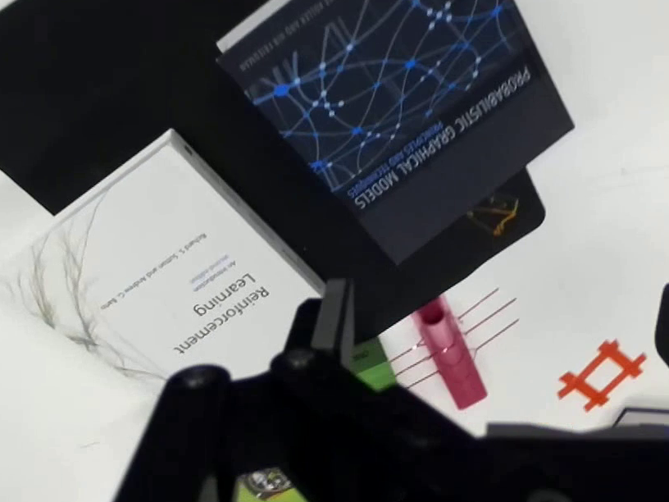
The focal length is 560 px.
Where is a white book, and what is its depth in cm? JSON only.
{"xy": [179, 264], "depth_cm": 46.7}
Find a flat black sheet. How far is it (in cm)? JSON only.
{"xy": [106, 51], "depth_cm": 41.4}
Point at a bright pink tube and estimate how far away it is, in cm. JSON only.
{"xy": [450, 353], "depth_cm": 63.6}
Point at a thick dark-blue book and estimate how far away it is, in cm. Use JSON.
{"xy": [402, 93], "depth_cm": 44.4}
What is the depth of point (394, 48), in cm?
42.6
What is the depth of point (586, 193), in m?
0.611
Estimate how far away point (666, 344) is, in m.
0.161
